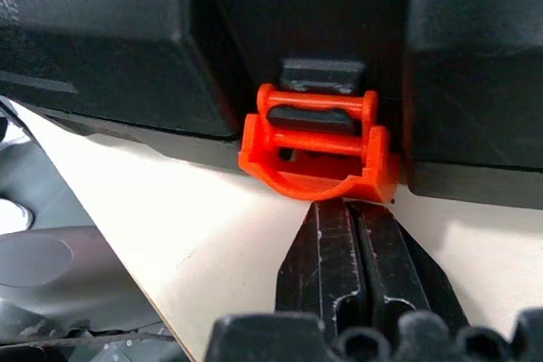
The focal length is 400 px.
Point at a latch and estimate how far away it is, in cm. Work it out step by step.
Location: (317, 149)
Opposite edges: (242, 140), (388, 148)
Apparent size = √((388 − 242)² + (148 − 140)²) = 146 px
Actual size ≈ 2.6 cm
Depth = focal length × actual size ÷ apparent size = 400 × 2.6 ÷ 146 = 7.1 cm
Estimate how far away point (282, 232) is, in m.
0.11
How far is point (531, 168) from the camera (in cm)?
6.4
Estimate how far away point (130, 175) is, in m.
0.13
